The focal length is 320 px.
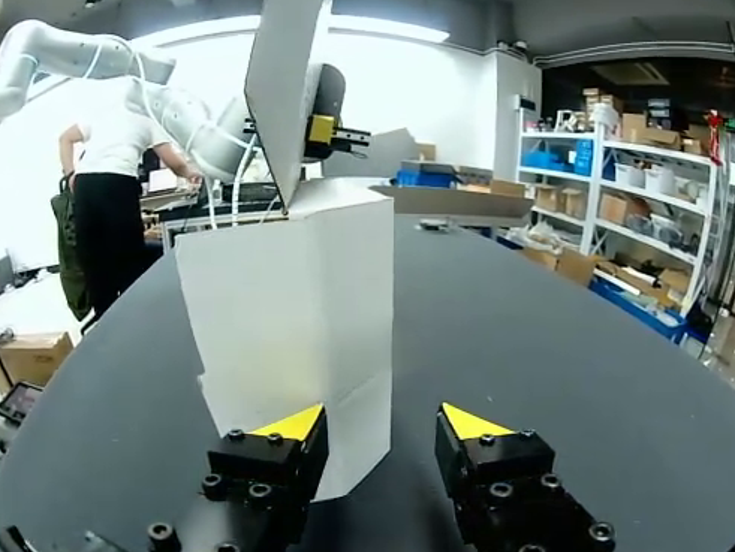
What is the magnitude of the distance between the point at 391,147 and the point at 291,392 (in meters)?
3.328

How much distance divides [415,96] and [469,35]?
114.2cm

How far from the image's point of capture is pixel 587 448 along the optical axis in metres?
0.147

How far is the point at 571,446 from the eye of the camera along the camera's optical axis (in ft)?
0.494

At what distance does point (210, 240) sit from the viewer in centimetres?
7.6

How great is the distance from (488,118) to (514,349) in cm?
367.8

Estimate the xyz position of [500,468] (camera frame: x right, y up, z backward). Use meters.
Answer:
(0.035, -0.051, -0.066)

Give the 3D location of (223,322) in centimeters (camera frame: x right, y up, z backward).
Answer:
(-4.2, -1.3, -8.5)

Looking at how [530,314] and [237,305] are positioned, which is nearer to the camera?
[237,305]

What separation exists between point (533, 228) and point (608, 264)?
1.183m

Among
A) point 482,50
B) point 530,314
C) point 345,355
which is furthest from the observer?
point 482,50

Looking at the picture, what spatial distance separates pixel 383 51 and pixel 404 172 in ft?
5.740

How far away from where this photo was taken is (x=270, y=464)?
0.067 m

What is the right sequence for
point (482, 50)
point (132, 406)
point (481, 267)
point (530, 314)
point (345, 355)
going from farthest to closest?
point (482, 50)
point (481, 267)
point (530, 314)
point (132, 406)
point (345, 355)

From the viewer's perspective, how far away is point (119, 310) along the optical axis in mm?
305

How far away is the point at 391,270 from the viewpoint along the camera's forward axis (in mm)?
123

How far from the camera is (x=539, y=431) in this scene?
0.168m

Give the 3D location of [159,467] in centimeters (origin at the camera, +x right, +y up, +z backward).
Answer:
(-12.5, -10.8, -12.9)

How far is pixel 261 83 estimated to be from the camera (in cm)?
7.2

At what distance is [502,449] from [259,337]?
0.257ft

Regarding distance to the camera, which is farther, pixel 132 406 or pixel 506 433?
pixel 132 406

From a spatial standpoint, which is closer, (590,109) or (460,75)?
(590,109)

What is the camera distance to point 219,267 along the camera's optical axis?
0.261 feet
